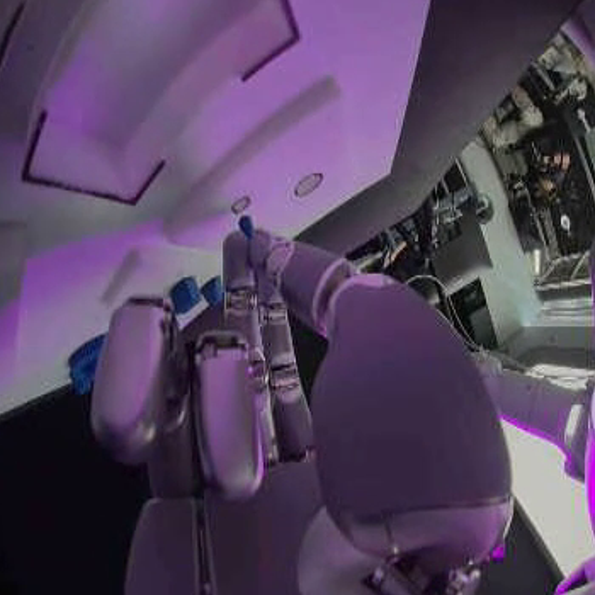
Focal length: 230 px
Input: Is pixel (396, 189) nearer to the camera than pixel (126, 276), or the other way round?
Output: Pixel (126, 276) is the nearer one.
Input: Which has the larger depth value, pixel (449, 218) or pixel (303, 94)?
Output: Pixel (449, 218), I'd say.
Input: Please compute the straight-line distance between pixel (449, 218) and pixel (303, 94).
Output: Straight line: 67.7 in.
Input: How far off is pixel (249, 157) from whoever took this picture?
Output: Its depth is about 4.1 in.
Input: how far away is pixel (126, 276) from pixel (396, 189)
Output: Just about 13.7 in.
